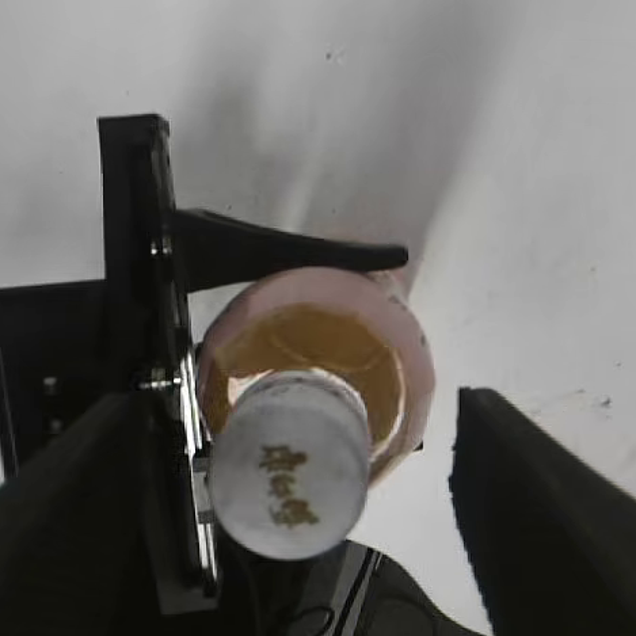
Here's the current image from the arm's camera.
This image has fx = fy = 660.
[request] Ignore everything else; how wide is the cap in cm?
[reply] The real width of the cap is roughly 2.8 centimetres.
